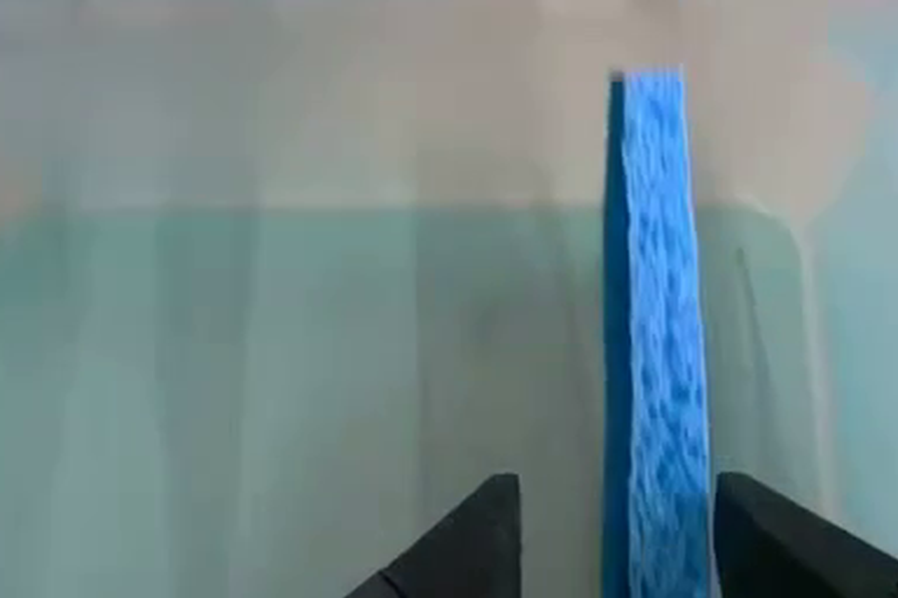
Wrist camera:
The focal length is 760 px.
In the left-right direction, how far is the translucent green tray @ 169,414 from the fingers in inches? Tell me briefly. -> About 4.4 inches to the left, I think.
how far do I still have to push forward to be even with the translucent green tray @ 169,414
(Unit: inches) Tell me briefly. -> Estimated 3.2 inches.
